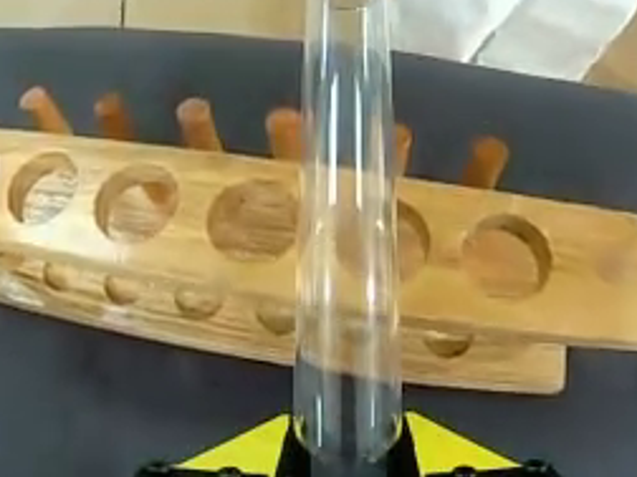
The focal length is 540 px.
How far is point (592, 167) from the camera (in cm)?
23.5
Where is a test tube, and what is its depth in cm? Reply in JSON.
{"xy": [350, 359], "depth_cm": 9.3}
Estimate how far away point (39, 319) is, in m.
0.190
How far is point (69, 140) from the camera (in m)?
0.129
